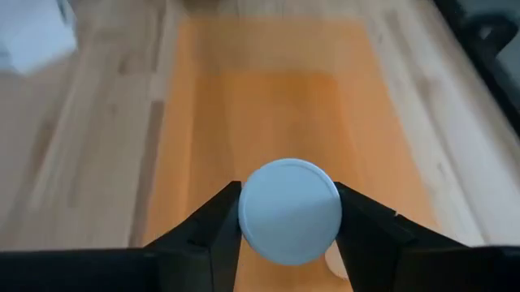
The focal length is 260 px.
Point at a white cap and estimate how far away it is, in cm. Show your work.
Location: (289, 202)
Opposite edges: (290, 159), (290, 264)
Span in pixels = 264 - 159 = 105 px
Actual span ≈ 3.5 cm
Distance = focal length * actual span / span in pixels = 260 * 3.5 / 105 = 8.7 cm
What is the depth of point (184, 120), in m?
0.275
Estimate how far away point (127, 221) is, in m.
0.222
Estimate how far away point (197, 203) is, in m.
0.234
